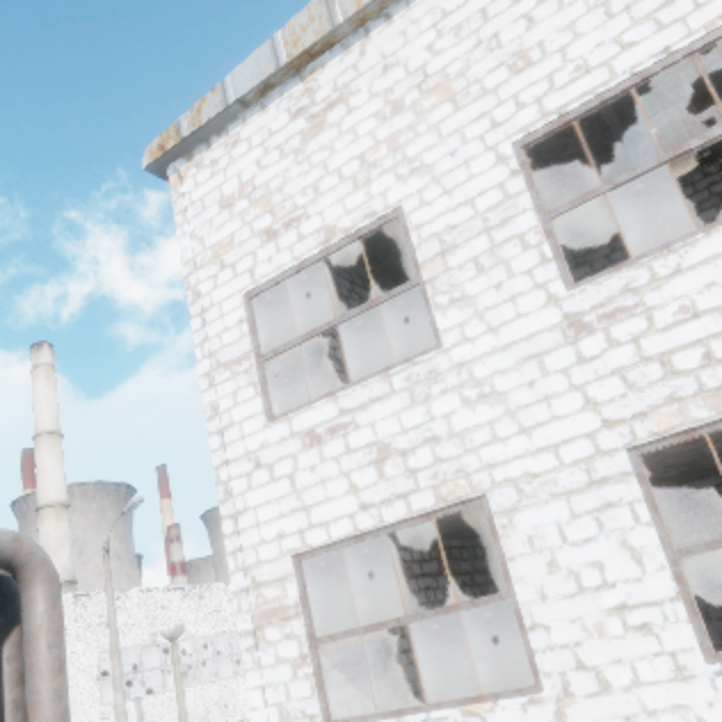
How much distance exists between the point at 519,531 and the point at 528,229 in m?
3.52

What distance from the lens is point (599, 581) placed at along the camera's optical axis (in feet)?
25.0

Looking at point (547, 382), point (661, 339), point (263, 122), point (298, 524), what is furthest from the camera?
point (263, 122)

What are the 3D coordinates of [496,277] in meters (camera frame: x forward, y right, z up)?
(8.92, 1.62, 1.01)

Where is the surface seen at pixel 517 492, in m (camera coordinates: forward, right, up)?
(8.27, 1.73, -1.47)

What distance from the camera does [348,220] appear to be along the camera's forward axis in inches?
406

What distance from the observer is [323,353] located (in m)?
14.3

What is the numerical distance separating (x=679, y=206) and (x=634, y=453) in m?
11.4

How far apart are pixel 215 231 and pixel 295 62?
114 inches

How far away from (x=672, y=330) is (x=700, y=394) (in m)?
0.72

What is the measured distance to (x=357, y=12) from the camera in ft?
35.0

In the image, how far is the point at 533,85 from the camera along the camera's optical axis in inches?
362

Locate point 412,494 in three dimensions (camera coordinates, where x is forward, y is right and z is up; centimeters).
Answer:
(894, 60, -163)

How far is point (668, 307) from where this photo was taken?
7818 mm

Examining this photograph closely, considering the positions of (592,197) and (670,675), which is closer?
(670,675)

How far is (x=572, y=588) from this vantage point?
7758mm

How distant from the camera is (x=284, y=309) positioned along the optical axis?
44.9 feet

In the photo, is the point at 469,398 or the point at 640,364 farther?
the point at 469,398

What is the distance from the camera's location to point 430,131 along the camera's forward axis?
987 centimetres

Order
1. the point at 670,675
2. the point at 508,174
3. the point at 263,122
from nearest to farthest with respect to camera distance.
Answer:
the point at 670,675, the point at 508,174, the point at 263,122

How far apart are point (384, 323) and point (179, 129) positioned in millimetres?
6965

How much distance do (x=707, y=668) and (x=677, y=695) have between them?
0.39 meters

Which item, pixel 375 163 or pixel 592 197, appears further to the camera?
pixel 375 163
